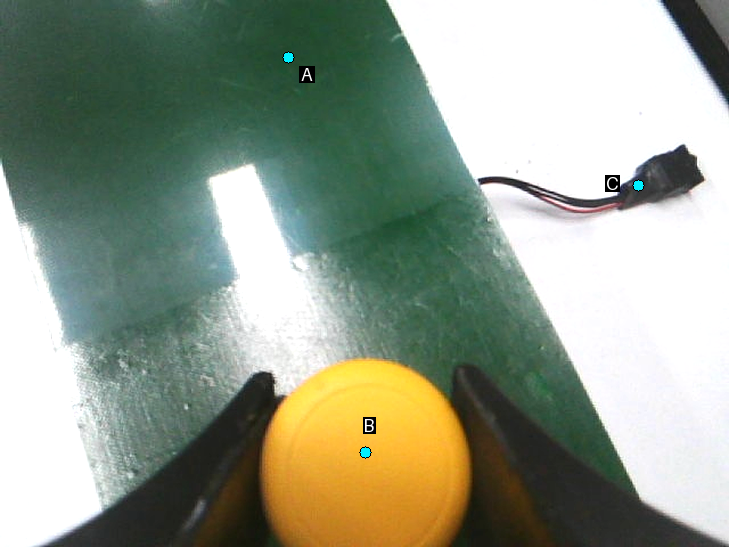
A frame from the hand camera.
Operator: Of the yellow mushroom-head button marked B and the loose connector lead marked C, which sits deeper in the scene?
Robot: The loose connector lead
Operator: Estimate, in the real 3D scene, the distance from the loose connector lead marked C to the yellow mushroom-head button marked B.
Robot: ~22.8 cm
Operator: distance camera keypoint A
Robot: ~20.4 cm
